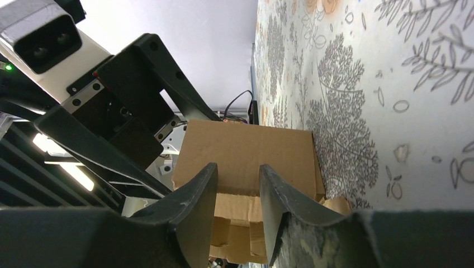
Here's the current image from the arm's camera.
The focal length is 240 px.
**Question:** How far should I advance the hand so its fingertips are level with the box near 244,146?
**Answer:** About 0.021 m, forward only.

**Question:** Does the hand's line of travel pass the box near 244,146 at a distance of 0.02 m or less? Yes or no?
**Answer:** Yes.

